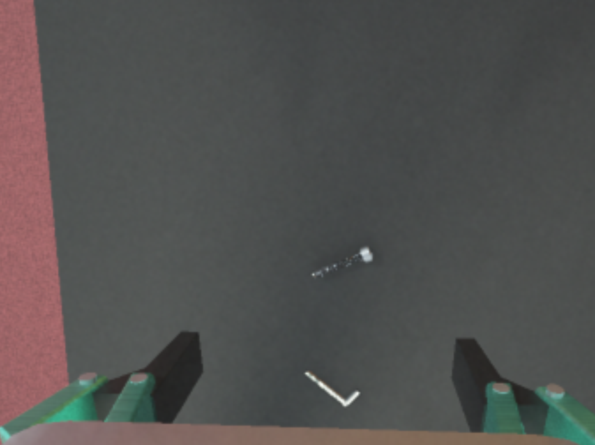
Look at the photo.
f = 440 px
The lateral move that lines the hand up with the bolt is 0.2 in to the right.
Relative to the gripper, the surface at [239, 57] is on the left.
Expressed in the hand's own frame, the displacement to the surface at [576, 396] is 6.1 in to the right, 3.5 in down and 4.2 in forward.
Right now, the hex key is 5.4 in from the gripper tips.
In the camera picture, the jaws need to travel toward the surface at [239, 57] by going up.
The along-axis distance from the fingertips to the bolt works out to 4.1 in.
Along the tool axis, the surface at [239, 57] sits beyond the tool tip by 4.5 in.
